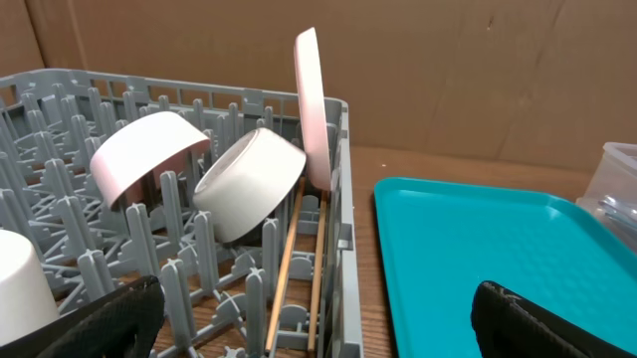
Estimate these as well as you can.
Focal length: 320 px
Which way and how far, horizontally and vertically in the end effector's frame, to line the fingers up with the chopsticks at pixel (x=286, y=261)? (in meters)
To line the gripper up with the chopsticks at pixel (x=286, y=261) in its own frame, it should move 0.031m left and 0.130m down.

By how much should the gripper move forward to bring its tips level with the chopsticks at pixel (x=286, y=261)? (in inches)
The approach-axis offset between the TCP and the chopsticks at pixel (x=286, y=261) is 6.6in.

